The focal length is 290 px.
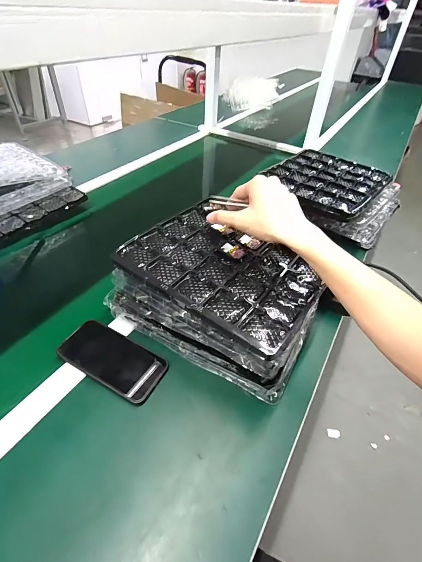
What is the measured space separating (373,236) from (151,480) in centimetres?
66.2

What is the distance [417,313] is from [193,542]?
35.4 cm

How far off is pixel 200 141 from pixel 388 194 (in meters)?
0.871

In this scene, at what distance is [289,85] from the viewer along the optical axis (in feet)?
5.493

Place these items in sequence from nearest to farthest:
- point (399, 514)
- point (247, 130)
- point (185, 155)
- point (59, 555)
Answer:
point (59, 555), point (399, 514), point (185, 155), point (247, 130)

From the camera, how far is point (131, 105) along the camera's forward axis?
2.028 m

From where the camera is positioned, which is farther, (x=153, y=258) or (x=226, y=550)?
(x=153, y=258)

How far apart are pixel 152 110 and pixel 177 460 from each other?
6.896ft

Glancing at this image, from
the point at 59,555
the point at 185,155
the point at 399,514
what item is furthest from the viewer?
the point at 185,155

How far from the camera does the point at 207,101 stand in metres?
1.212

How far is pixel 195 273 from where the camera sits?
0.440 m

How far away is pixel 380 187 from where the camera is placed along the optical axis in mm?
709

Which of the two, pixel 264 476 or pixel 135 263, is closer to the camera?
pixel 264 476

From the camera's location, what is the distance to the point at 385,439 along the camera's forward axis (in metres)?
1.058

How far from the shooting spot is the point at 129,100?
202.9 cm

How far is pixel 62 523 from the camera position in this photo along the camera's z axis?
12.32 inches

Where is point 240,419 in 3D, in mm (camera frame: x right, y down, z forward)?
(41, 191, 404)

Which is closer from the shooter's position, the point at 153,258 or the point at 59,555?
the point at 59,555

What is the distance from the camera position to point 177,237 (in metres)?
0.502

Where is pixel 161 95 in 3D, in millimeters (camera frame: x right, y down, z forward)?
(-386, -1453, 2295)

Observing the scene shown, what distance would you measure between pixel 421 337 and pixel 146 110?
2.165 meters

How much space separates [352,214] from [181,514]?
1.967 feet

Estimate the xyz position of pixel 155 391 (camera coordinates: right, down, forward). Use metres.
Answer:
(-0.080, 0.159, 0.423)
